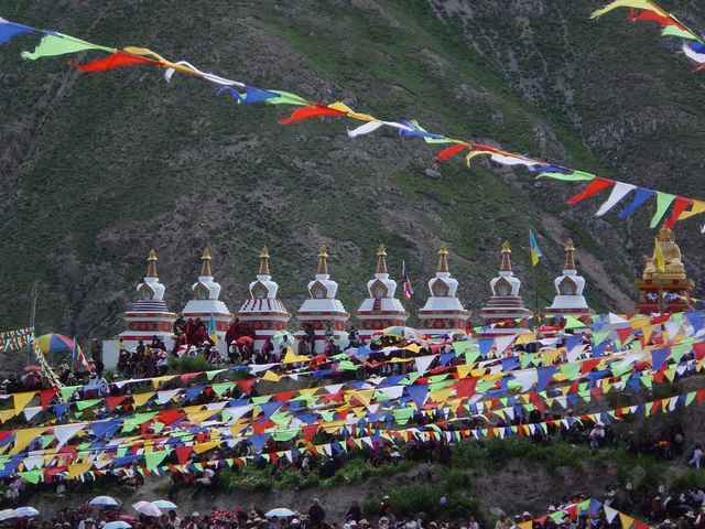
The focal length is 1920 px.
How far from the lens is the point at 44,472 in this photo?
3888 cm

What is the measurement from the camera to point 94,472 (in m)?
40.3

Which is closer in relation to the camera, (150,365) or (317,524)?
(317,524)

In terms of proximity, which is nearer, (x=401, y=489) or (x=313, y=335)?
(x=401, y=489)

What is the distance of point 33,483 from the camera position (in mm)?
40656

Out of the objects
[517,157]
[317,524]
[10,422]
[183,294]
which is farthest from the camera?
[183,294]

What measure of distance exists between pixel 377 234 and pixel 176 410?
1555 inches

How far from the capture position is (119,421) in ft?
127

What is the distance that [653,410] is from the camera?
128 feet

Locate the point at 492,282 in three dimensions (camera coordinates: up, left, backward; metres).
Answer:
(-0.49, -3.82, -52.25)

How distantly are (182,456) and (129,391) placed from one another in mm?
5057

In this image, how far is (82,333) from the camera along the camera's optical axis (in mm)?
74938

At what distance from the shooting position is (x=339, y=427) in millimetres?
38750

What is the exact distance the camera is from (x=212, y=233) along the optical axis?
76875 mm

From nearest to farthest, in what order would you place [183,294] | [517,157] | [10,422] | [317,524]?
1. [517,157]
2. [317,524]
3. [10,422]
4. [183,294]

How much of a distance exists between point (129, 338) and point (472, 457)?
1464 centimetres

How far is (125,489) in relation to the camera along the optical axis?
1622 inches

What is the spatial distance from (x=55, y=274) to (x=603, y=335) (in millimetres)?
48541

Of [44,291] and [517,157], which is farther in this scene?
[44,291]

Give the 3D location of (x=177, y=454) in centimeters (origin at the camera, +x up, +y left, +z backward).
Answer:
(-387, 356, -3912)

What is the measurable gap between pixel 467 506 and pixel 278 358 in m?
10.1

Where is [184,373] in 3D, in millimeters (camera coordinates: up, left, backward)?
(-2539, 3931, -44906)

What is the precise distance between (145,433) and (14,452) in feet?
8.87
